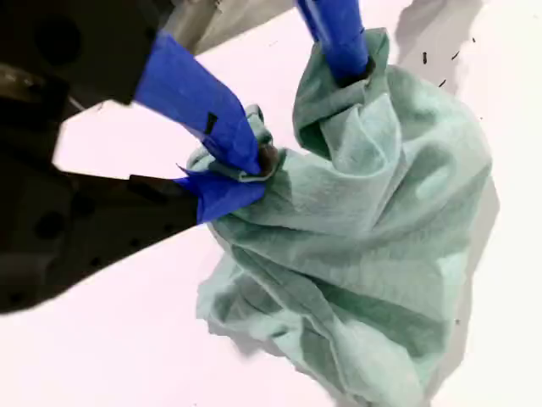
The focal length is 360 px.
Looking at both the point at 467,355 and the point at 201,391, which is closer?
the point at 467,355

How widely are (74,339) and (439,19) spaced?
0.337 metres

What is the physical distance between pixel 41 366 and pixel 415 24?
14.59 inches

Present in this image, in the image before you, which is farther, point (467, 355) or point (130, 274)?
point (130, 274)

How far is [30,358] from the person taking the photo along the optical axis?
0.992 feet

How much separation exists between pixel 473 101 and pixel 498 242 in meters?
0.075

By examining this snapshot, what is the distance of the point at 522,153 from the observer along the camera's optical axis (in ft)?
0.496

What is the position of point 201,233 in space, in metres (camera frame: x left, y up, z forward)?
(0.060, -0.028, 0.244)

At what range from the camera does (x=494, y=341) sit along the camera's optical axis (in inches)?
5.11

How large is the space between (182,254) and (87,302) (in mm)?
105

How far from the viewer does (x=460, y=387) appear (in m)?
0.130

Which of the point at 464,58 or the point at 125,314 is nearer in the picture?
the point at 464,58

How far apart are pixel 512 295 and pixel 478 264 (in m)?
0.016

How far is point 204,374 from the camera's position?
0.195m

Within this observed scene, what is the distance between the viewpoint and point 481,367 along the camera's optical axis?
5.07 inches

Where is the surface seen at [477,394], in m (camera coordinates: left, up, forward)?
(-0.063, -0.074, 0.126)

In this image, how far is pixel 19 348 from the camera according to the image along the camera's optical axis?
0.319m

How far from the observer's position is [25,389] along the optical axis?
0.287 metres

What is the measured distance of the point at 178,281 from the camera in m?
0.238

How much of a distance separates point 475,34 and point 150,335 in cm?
26.2

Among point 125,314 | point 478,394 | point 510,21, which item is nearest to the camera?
point 478,394

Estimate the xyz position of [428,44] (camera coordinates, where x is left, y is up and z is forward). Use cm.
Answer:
(-7.5, 9.1, 20.2)

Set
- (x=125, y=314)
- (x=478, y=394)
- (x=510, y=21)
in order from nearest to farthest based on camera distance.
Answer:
(x=478, y=394) → (x=510, y=21) → (x=125, y=314)
